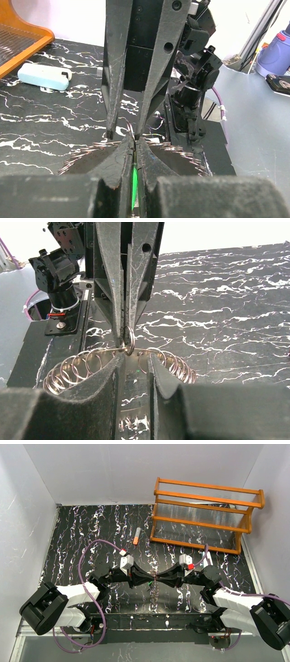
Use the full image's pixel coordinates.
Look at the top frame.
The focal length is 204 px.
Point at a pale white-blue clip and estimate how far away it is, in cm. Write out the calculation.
Location: (43, 76)
Opposite edges: (17, 72), (69, 80)
Size in the image = sqrt((69 - 17)**2 + (80 - 72)**2) = 53 px
Physical size ~ 10.8 cm
Distance from the camera = focal length * physical size / size in the image = 204 * 10.8 / 53 = 41.6 cm
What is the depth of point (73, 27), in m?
0.634
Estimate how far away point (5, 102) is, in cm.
39.1
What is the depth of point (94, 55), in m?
0.583
